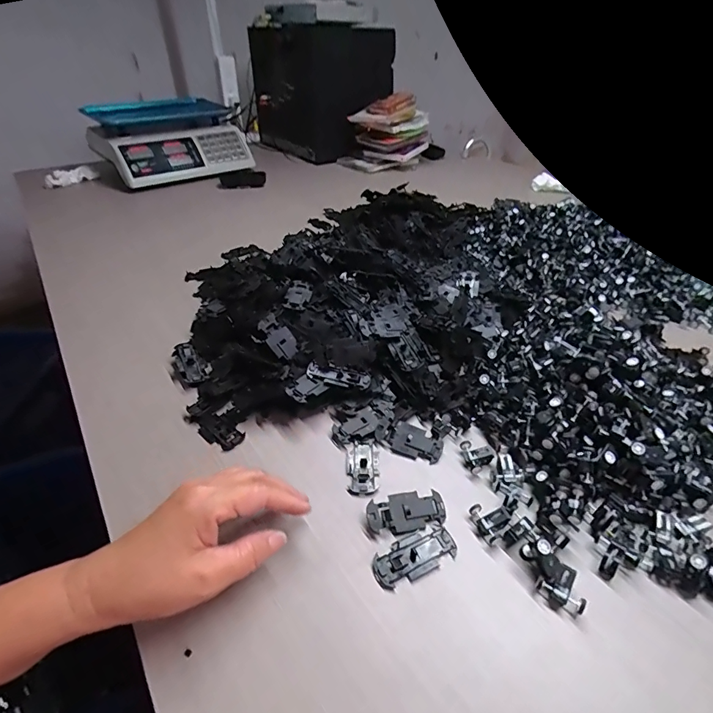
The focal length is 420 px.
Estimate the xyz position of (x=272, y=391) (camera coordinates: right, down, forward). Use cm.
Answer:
(-8.8, 3.7, 43.9)

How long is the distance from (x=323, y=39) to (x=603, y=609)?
4.118ft

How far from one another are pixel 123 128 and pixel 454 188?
939 millimetres

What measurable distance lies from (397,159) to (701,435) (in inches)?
39.99

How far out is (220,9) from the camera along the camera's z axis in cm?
113.8

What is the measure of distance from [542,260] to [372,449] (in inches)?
17.07

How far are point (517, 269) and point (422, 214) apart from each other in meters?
0.214

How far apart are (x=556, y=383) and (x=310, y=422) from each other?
0.251 metres

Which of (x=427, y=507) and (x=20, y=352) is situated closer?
(x=427, y=507)

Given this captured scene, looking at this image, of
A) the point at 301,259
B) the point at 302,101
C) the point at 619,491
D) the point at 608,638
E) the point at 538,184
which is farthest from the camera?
the point at 302,101

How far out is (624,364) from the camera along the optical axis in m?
0.394

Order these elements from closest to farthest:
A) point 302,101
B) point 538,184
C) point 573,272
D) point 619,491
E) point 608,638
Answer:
point 608,638
point 619,491
point 573,272
point 538,184
point 302,101

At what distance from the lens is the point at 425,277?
1.873ft

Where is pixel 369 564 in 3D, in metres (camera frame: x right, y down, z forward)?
(0.010, 0.158, 0.318)

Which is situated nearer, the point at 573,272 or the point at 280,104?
the point at 573,272

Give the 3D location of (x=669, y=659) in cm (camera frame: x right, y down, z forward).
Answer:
(20.5, 19.9, 27.5)

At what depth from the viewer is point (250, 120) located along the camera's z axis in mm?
1299

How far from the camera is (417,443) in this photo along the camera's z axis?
402mm

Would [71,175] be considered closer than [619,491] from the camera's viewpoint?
No

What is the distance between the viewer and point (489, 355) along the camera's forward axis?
1.516 ft

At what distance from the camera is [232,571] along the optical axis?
272 millimetres

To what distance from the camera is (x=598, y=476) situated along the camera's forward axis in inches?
14.12

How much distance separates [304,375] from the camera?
442 mm
